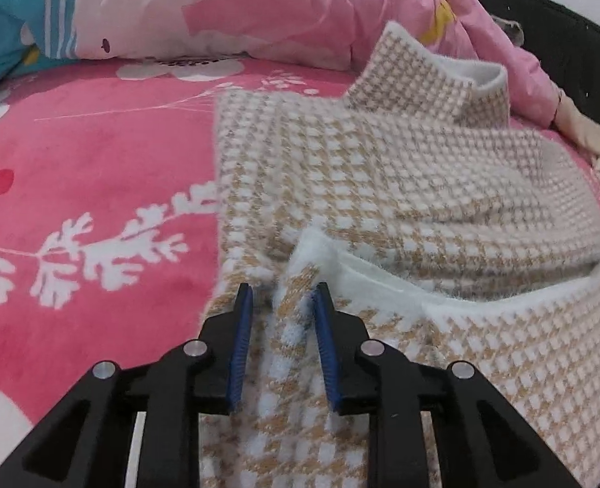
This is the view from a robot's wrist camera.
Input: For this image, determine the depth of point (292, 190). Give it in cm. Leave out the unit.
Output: 15.5
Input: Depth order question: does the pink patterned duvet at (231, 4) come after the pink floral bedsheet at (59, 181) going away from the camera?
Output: yes
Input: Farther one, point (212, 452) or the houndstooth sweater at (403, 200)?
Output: houndstooth sweater at (403, 200)
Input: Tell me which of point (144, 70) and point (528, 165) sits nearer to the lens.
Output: point (528, 165)
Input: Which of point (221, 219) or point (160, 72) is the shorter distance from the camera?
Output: point (221, 219)
